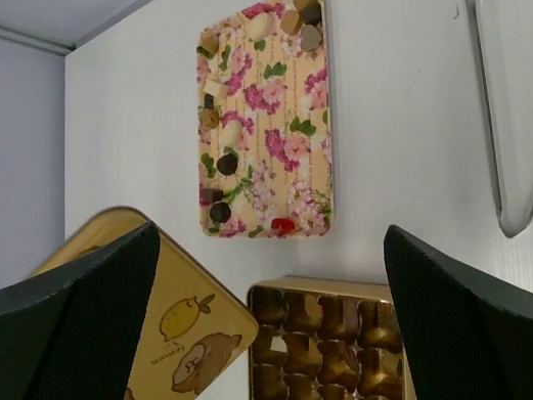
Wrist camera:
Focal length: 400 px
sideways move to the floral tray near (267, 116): 1cm to the left.
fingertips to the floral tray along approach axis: 31cm.
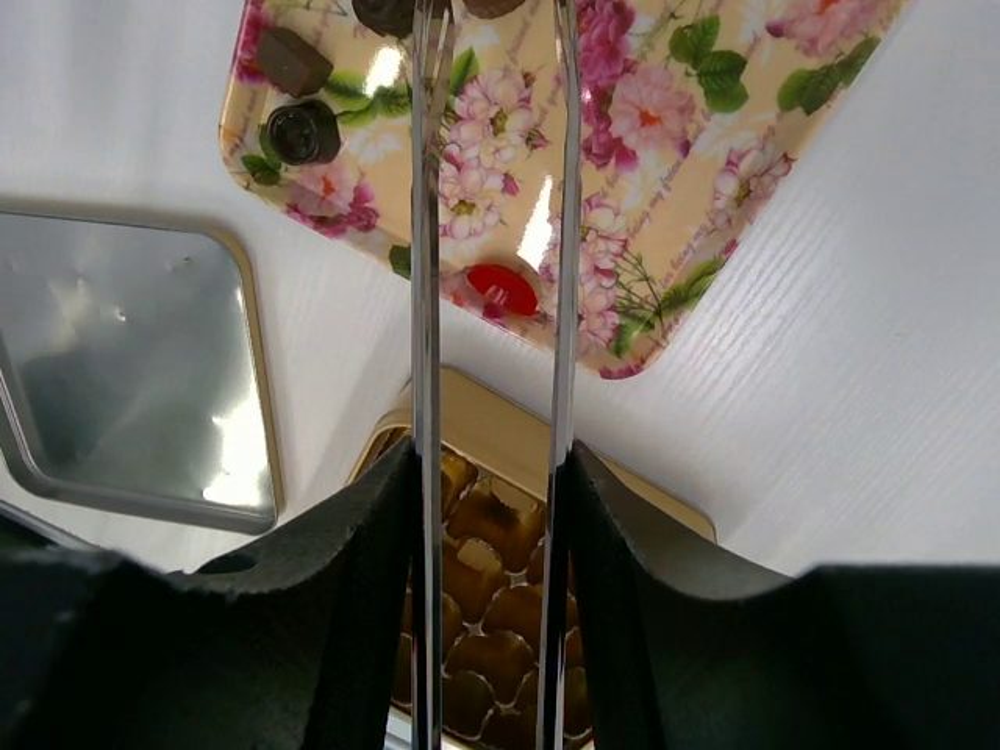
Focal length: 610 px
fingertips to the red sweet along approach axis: 12cm.
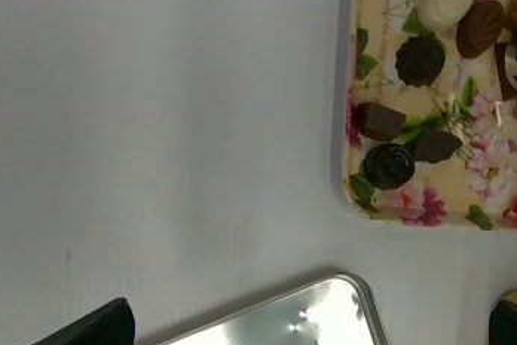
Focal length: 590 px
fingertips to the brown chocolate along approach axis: 24cm.
